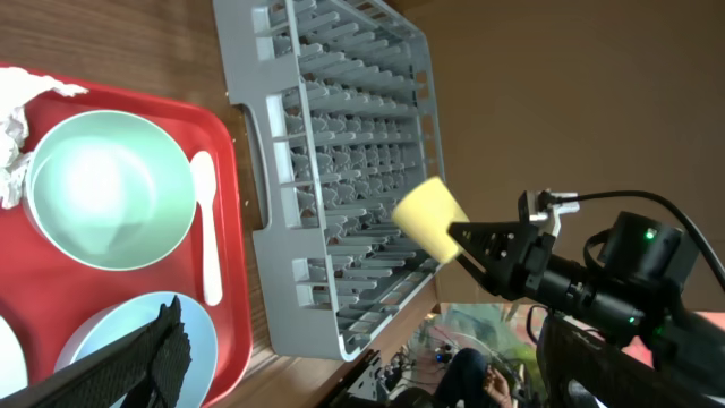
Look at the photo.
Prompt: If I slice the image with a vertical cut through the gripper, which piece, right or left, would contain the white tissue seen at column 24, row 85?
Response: left

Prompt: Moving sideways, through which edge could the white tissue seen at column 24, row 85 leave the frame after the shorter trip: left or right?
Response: left

